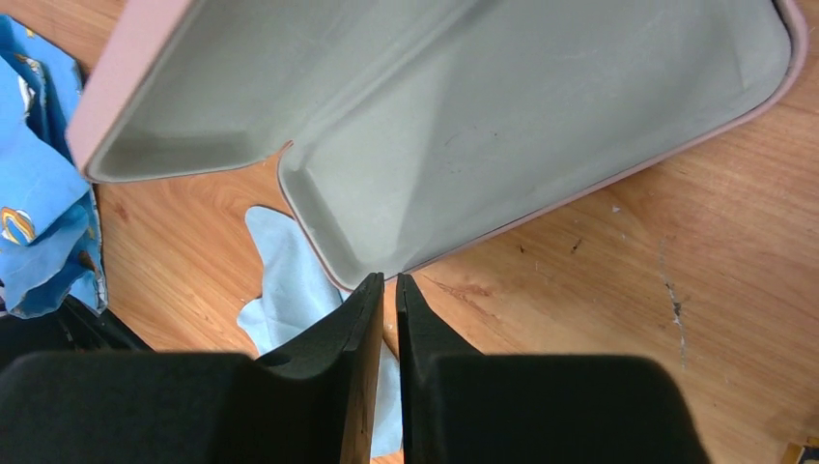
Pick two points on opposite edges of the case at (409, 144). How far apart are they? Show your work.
Actual size ≈ 17.1 cm
Edges: (70, 144), (691, 144)
Apparent size = 691 − 70 = 621 px
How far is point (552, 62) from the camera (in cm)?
12.2
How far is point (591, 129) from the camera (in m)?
0.123
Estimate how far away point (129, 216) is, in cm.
28.8
